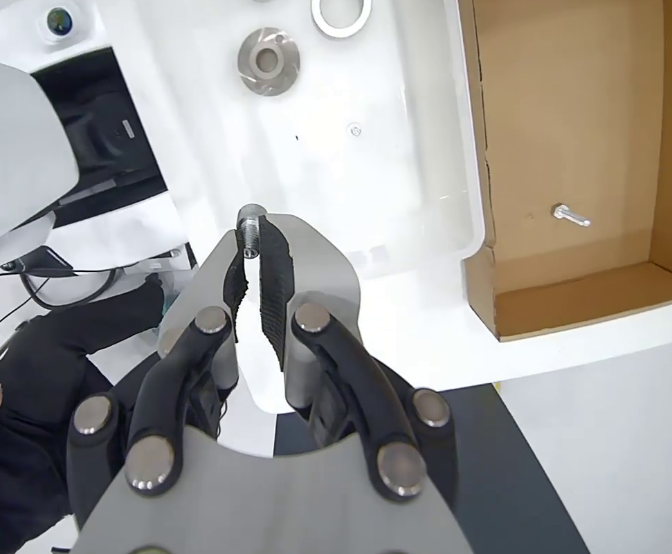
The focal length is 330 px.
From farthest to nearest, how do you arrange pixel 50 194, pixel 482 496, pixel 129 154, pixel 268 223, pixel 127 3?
pixel 482 496 > pixel 129 154 > pixel 50 194 > pixel 127 3 > pixel 268 223

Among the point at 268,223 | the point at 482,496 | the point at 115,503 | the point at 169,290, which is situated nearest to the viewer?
the point at 115,503

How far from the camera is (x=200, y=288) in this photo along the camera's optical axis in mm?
96

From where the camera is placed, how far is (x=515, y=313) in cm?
37.9

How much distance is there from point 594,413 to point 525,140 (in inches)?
69.91

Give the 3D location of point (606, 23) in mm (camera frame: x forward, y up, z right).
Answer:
(287, 221, 241)

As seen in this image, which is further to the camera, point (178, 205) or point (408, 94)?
point (178, 205)

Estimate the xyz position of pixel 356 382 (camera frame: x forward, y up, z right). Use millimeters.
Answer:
(77, -23, 3)

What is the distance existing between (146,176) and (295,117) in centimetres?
60.7

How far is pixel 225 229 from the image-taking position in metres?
0.351

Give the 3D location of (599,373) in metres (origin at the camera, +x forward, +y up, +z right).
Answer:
(1.530, -0.395, 1.070)

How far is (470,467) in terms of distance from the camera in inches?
38.73

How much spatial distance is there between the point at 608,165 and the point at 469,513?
85.9 cm

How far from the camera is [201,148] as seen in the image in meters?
0.307

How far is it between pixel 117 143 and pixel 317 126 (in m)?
0.617

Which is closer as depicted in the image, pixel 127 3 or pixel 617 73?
pixel 127 3

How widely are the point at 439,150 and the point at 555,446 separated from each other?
1.924 meters

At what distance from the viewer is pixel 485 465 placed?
0.985 m

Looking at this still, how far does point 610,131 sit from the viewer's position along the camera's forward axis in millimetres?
333

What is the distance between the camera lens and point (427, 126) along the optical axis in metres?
0.315

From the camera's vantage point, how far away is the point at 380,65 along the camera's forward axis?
28.6 cm

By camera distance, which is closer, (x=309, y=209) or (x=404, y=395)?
(x=404, y=395)

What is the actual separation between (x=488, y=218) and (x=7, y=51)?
0.874m
